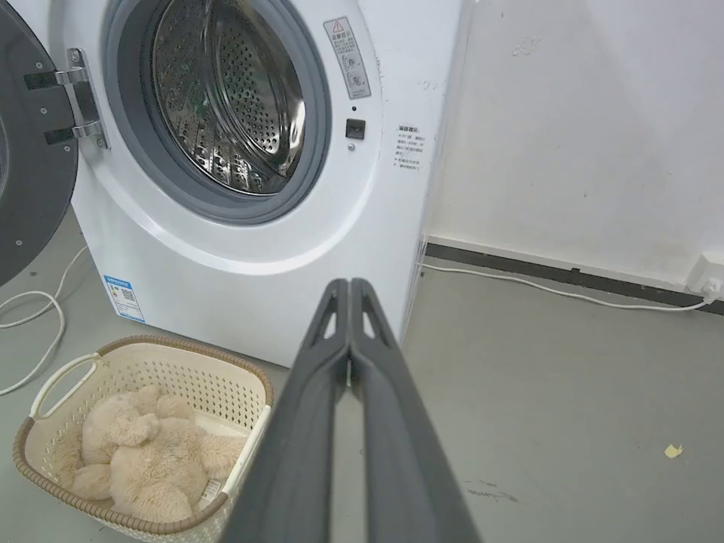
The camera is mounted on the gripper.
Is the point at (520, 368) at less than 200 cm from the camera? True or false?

True

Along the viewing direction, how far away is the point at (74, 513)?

49.5 cm from the camera.

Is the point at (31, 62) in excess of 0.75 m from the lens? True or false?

False

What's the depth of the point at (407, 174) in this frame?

About 43.0 cm from the camera.

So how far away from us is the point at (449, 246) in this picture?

Estimated at 107.6 cm.

